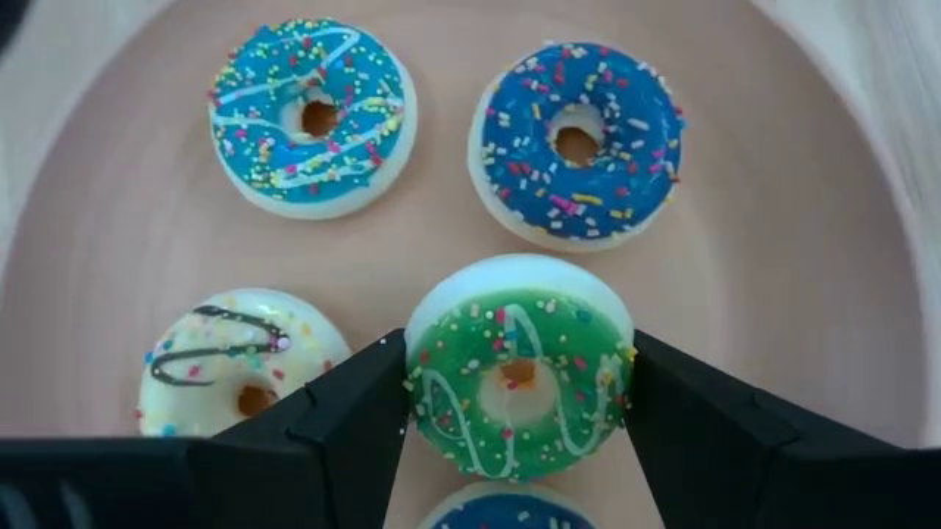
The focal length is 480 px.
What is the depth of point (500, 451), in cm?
8.7
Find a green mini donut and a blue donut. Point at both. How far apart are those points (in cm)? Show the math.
Green mini donut: at (521, 325), depth ≈ 8.1 cm
Blue donut: at (309, 177), depth ≈ 9.8 cm
Gap in the image plane ≈ 5.1 cm
Depth gap = 9.8 − 8.1 = 1.7 cm
Total distance = √(gap in the image plane² + depth gap²) = √(5.1² + 1.7²) = 5.4 cm
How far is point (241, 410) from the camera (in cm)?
9.7
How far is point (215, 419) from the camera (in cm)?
9.2
